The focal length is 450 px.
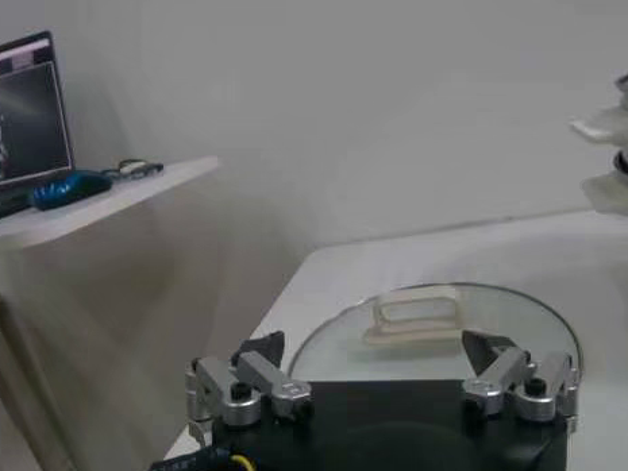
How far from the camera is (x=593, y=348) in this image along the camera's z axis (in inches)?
14.90

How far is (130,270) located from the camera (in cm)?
96.9

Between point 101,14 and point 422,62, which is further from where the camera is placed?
point 101,14

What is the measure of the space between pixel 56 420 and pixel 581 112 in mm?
1391

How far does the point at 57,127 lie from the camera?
76.9 centimetres

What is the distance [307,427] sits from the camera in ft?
0.523

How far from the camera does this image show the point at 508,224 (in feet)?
2.280

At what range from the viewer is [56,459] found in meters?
1.209

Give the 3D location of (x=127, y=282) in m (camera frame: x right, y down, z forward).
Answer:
(-0.396, 0.101, 0.983)

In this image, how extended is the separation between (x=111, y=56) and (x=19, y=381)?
83.6cm

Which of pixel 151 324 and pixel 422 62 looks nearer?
pixel 422 62

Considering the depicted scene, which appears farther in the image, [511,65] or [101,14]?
[101,14]

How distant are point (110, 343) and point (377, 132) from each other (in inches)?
30.80

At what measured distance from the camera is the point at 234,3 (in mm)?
722

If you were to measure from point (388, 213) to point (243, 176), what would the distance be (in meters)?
0.272

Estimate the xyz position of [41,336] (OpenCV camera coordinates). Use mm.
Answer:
(-650, 242, 1113)

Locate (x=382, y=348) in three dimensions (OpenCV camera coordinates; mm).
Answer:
(73, 119, 462)

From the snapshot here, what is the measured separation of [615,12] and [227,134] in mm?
627

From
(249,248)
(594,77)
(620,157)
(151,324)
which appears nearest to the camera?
(620,157)

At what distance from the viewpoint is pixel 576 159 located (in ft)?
2.157

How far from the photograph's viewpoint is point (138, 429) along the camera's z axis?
1.141 m

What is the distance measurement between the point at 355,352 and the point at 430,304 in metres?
0.099

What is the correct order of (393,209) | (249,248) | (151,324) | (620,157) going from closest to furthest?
(620,157) → (393,209) → (249,248) → (151,324)
